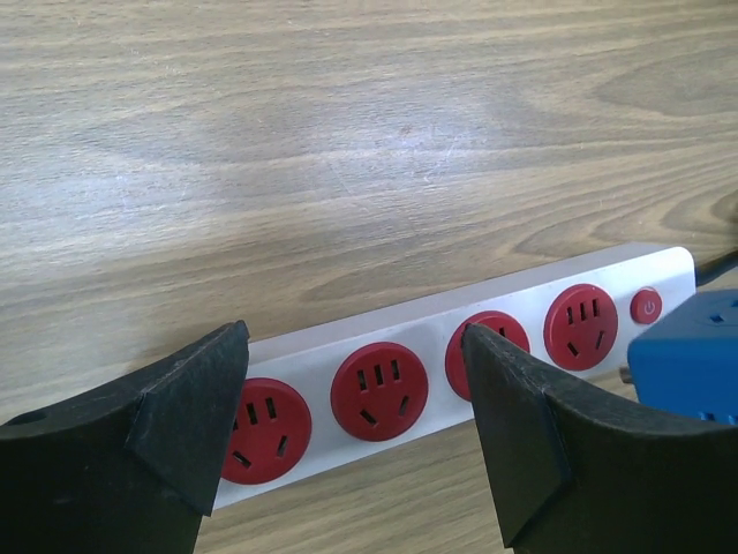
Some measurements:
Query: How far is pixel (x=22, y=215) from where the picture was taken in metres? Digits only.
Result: 0.147
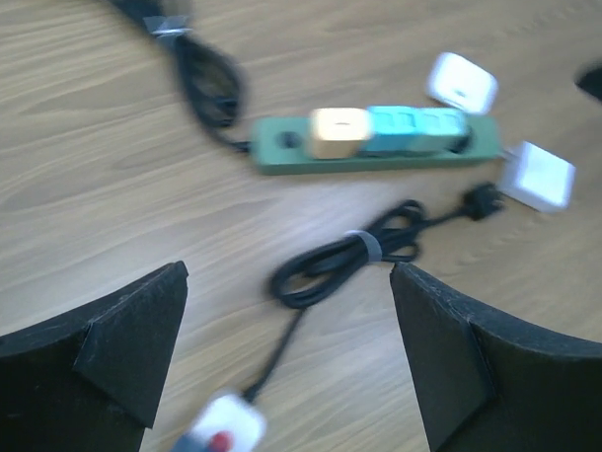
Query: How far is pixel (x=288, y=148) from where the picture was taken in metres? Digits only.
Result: 0.346
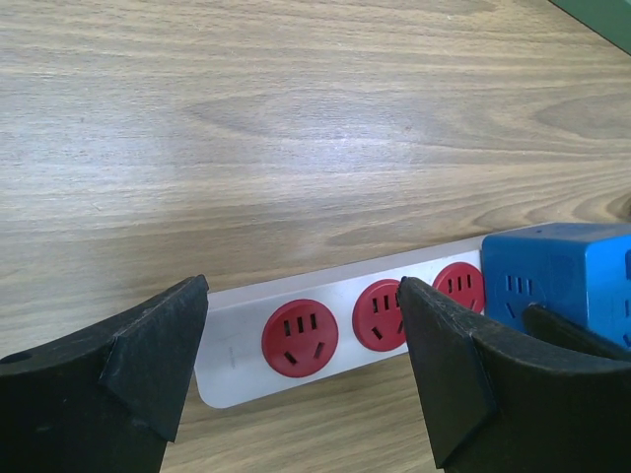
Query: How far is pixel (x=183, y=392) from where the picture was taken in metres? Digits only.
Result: 0.127
